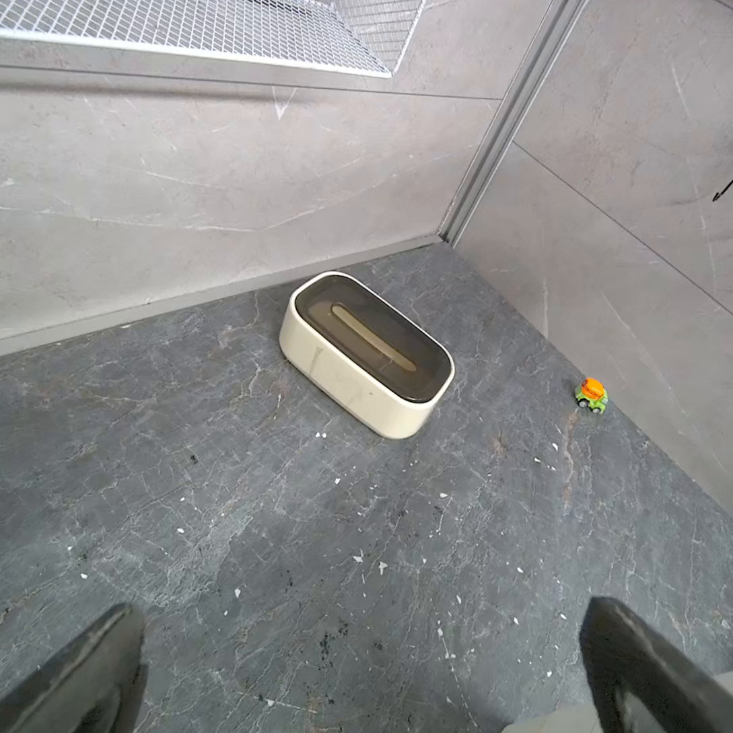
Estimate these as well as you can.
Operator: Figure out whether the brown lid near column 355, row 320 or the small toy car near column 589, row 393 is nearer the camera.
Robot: brown lid
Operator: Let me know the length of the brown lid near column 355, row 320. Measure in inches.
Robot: 7.4
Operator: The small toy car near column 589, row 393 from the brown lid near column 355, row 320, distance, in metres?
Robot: 0.384
